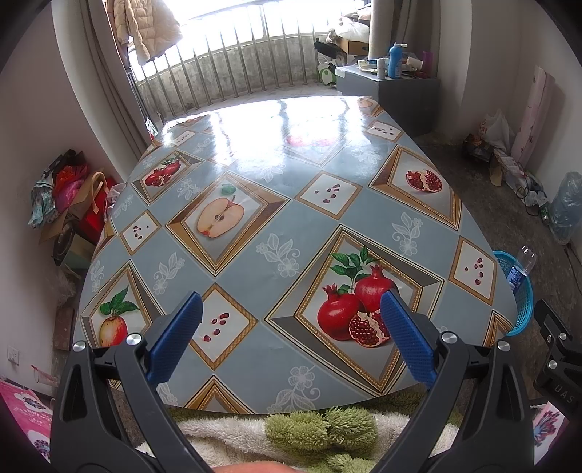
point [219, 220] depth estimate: 282 mm
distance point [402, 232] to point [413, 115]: 1170 mm
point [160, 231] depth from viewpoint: 287 mm
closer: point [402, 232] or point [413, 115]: point [402, 232]
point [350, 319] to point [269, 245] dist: 118 mm
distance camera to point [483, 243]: 207 mm
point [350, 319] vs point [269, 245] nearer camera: point [350, 319]
